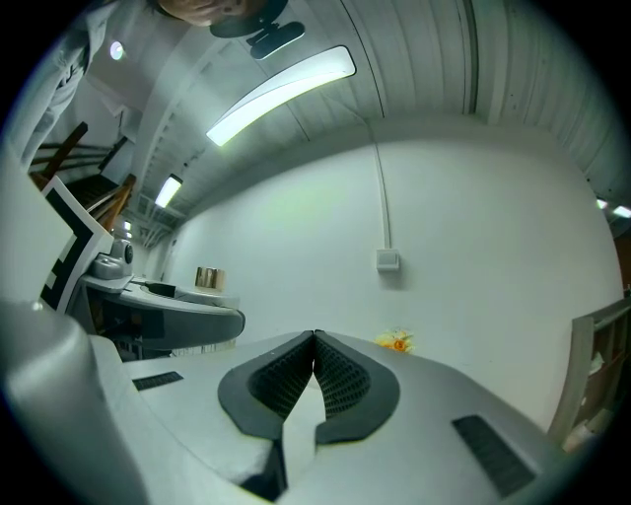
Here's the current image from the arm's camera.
camera distance the spot at (236, 194) minus the spot at (312, 297) - 75 cm.
camera distance the spot at (236, 138) minus the spot at (368, 214) - 48 cm.
camera distance the spot at (232, 208) minus the spot at (334, 223) - 59 cm.
measured depth of the spot at (279, 334) - 67 cm.
measured distance the spot at (312, 297) to the spot at (279, 334) - 25 cm.
